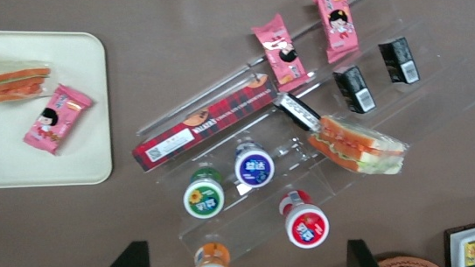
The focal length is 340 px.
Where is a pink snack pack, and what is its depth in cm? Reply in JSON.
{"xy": [67, 104], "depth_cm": 55.7}
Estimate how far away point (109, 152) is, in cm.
60.7
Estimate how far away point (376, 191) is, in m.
0.694
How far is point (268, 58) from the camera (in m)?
0.619
